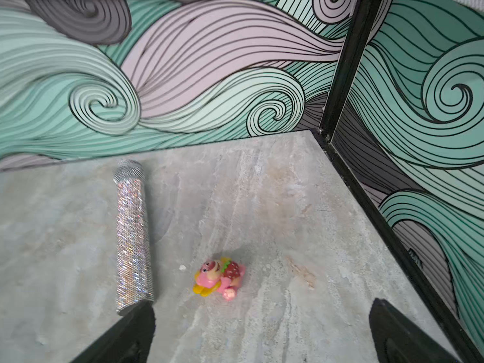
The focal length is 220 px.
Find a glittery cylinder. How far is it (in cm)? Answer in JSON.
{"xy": [134, 289], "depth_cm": 25.9}
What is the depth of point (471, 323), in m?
0.33
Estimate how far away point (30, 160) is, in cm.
42.7
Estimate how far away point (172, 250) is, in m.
0.33
